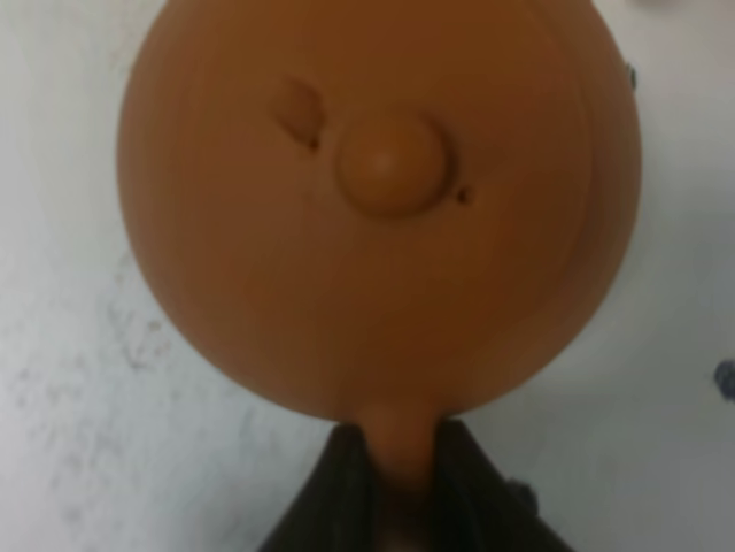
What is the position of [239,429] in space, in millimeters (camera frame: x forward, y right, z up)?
(154, -29, -33)

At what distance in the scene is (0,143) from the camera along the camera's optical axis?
0.487 feet

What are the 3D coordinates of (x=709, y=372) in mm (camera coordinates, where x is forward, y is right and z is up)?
(169, 81, -23)

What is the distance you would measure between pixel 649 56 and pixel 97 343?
0.142 m

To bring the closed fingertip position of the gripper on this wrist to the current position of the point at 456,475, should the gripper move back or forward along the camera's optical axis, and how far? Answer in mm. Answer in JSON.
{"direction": "back", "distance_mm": 24}

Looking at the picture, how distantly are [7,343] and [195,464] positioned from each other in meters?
0.047

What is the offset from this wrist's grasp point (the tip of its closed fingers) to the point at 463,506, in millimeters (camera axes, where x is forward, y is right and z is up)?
(-31, 9, 1)

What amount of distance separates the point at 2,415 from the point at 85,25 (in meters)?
0.084

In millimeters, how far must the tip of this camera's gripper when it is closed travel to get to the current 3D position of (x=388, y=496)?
16

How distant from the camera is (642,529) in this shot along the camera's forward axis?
16.7 cm

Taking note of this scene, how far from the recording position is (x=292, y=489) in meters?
0.156

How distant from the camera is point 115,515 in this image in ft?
0.496

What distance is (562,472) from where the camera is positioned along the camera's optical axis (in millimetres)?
164

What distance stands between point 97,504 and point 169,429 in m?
0.021

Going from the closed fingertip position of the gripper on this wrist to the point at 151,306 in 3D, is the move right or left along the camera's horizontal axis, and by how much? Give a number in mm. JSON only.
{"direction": "left", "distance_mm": 50}

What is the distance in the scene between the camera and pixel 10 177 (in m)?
0.149

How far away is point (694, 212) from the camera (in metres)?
0.169

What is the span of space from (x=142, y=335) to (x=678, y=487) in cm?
12.9

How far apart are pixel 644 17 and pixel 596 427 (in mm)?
97

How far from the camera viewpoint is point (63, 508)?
0.150m

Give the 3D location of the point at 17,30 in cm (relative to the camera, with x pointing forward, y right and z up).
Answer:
(14.9, -7.4, 5.2)

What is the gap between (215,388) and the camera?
154 millimetres
